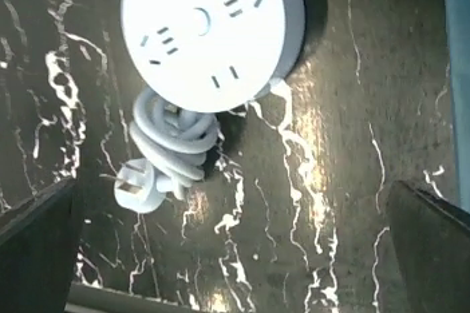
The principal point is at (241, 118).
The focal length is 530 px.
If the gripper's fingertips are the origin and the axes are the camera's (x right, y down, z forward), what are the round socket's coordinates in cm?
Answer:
(-1.3, -7.1, 12.8)
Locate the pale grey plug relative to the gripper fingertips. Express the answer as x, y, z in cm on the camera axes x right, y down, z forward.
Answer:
(-6.5, 2.7, 19.1)
